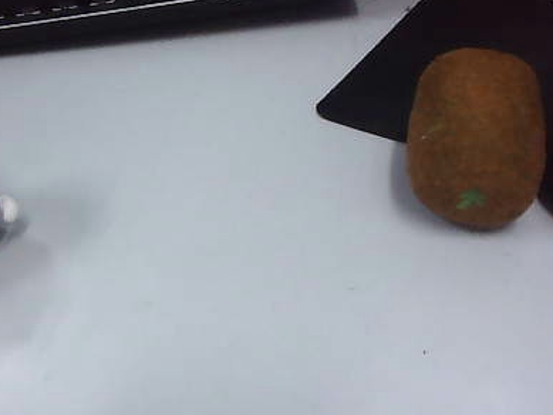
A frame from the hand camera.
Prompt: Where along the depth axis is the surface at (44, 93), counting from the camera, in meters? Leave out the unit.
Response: 0.365

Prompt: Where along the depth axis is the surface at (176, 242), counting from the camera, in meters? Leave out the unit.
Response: 0.274

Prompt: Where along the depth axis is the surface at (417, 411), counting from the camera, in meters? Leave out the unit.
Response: 0.217

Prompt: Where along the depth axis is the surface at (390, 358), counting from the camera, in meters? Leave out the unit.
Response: 0.230

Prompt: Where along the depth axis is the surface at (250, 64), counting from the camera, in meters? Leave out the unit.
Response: 0.370

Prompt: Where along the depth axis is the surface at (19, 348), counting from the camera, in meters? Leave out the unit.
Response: 0.239

